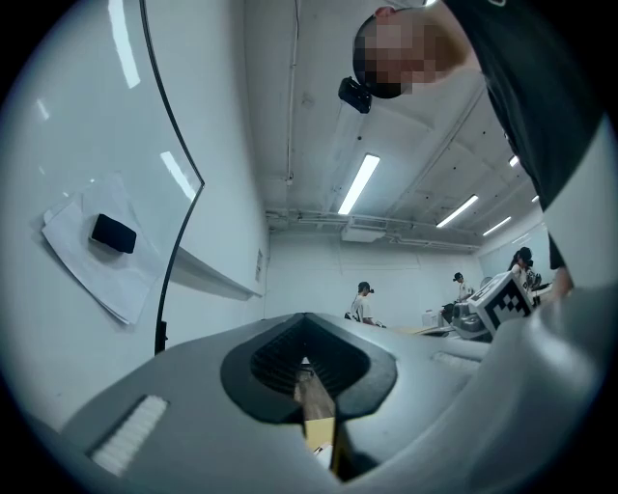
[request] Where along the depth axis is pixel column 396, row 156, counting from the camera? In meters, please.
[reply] 2.159 m
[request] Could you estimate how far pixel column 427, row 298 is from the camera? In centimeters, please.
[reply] 339.2 cm
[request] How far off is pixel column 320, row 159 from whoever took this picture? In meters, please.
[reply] 2.191 m
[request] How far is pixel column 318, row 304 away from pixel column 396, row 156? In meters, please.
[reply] 3.345 m
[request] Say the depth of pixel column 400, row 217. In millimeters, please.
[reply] 3750 mm
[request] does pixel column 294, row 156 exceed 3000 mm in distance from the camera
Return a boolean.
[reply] false
